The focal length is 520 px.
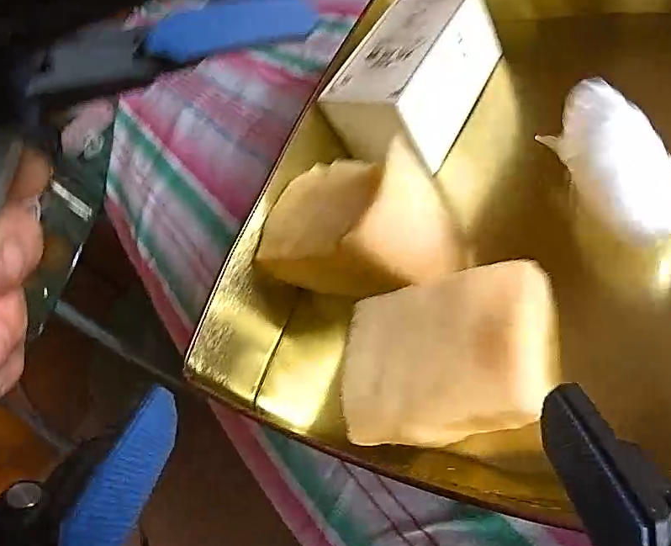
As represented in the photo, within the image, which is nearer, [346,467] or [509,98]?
[346,467]

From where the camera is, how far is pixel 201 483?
0.99 metres

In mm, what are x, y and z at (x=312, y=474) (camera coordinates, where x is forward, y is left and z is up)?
(216, 11, -89)

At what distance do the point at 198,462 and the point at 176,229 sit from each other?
798 mm

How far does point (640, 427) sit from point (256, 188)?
26.7cm

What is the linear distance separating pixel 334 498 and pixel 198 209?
23.2 cm

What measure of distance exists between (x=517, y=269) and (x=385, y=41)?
0.15 m

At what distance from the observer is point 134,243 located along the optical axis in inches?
15.71

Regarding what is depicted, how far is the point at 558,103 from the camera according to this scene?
0.24 metres

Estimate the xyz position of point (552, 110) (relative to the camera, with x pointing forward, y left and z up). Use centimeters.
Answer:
(23.9, -11.1, 8.2)

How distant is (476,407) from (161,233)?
0.29 m

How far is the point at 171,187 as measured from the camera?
396 millimetres

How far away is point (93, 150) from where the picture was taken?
1.731ft

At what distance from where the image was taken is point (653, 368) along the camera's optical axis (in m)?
0.16

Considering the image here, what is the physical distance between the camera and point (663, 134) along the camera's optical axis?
0.20 m

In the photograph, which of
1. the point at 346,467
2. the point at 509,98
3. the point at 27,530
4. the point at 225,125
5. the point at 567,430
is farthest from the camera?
the point at 225,125

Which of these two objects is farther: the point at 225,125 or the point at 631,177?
the point at 225,125

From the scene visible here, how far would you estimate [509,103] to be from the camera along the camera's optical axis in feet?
0.83

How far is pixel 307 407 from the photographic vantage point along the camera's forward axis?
228mm

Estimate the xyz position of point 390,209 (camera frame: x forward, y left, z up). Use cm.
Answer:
(19.0, -2.0, 2.4)

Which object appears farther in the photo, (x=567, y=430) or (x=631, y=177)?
(x=631, y=177)

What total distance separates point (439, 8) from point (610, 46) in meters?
0.10

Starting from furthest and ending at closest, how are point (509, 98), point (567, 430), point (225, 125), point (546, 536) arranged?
point (225, 125) → point (509, 98) → point (546, 536) → point (567, 430)
